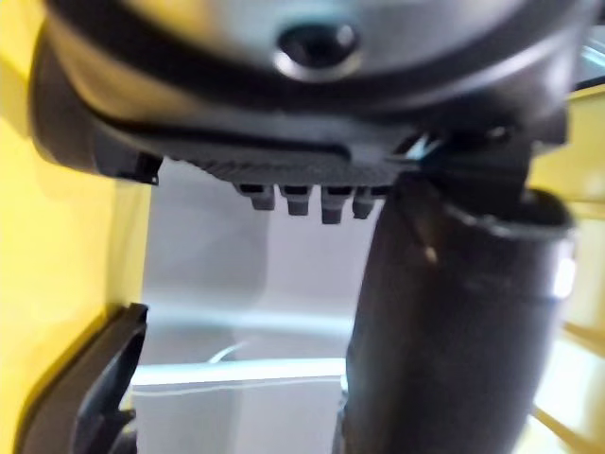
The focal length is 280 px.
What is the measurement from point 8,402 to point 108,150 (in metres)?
0.078

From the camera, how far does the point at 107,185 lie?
109 millimetres

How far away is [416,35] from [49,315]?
0.121m

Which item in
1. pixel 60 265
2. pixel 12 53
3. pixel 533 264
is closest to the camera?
pixel 533 264

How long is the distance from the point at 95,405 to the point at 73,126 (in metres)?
0.088

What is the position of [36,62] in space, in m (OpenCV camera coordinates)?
(-0.066, -0.042, 0.065)

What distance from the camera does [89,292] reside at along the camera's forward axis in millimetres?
108

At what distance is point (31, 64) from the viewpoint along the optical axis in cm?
6.5

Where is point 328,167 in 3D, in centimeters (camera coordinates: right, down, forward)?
(0.3, -1.7, 6.3)

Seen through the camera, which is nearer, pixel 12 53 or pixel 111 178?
pixel 12 53

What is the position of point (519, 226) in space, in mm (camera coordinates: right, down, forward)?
(29, -2, 41)

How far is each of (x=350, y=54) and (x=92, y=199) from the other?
0.108 metres

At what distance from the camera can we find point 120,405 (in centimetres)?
11.4

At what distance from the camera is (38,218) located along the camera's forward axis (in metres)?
0.080

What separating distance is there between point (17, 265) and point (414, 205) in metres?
0.104

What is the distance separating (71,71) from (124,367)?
10.6 centimetres

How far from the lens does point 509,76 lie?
44mm

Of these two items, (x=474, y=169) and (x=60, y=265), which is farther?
(x=60, y=265)

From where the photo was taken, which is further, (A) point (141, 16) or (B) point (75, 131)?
(B) point (75, 131)

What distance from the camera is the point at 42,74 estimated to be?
0.065m

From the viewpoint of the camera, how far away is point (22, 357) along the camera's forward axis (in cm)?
8.0

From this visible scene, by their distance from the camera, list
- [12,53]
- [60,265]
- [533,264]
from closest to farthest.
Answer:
[533,264], [12,53], [60,265]

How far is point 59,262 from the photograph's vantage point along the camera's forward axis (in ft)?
0.296
